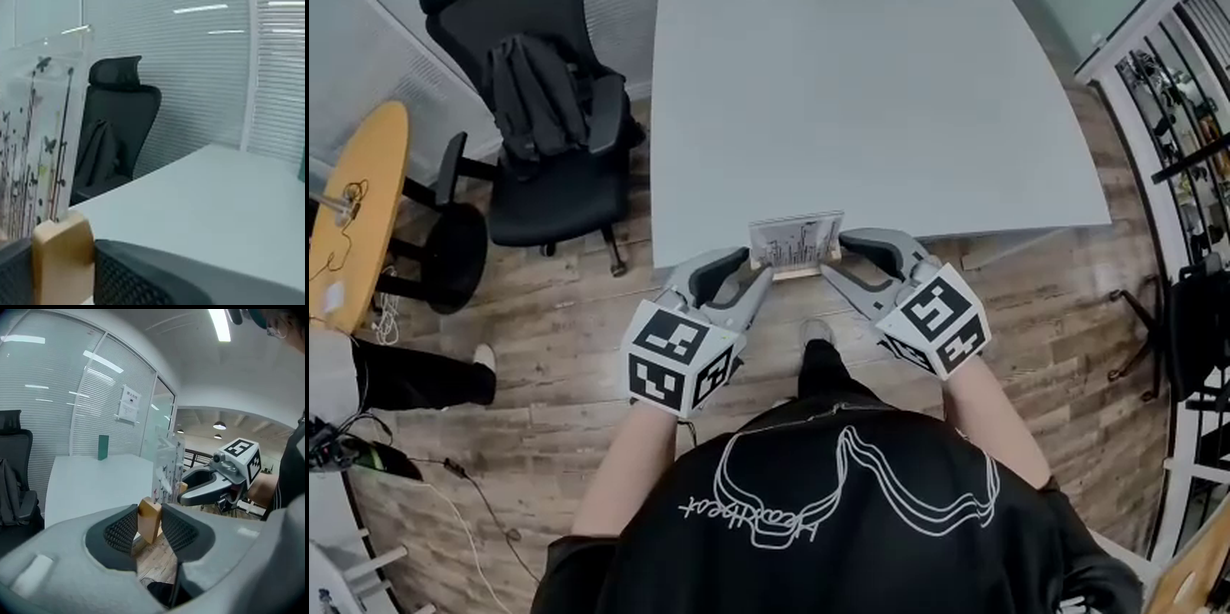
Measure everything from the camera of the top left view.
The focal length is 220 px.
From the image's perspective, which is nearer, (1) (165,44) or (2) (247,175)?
(2) (247,175)

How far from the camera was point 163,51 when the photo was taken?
3.837 ft

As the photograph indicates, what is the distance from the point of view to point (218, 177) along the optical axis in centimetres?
72.9

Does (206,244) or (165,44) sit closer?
(206,244)

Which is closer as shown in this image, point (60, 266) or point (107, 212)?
point (60, 266)

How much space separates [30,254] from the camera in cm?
9.0

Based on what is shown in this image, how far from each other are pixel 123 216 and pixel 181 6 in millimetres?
1086

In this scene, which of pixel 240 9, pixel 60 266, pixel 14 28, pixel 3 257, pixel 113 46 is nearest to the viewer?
pixel 3 257

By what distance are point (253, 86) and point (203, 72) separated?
24.8 cm

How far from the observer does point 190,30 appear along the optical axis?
3.505 ft

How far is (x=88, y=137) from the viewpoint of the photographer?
1.02 m

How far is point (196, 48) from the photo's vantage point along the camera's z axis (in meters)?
1.08

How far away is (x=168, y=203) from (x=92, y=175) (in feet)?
1.82

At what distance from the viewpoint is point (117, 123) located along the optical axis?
3.592 feet

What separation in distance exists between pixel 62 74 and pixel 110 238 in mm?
359

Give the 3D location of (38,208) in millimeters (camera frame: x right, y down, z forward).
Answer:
(-54, 29, 96)

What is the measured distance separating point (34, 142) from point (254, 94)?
3.453 feet

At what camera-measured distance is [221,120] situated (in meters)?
1.11

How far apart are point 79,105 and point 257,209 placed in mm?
574

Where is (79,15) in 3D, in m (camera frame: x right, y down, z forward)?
(-0.482, -1.035, 1.409)

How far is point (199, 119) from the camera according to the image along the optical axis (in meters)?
1.16

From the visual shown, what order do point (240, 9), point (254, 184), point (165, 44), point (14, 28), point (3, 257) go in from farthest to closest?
point (14, 28)
point (165, 44)
point (240, 9)
point (254, 184)
point (3, 257)

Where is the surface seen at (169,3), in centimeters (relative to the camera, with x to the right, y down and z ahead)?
(14.1, -78.2, 107.8)
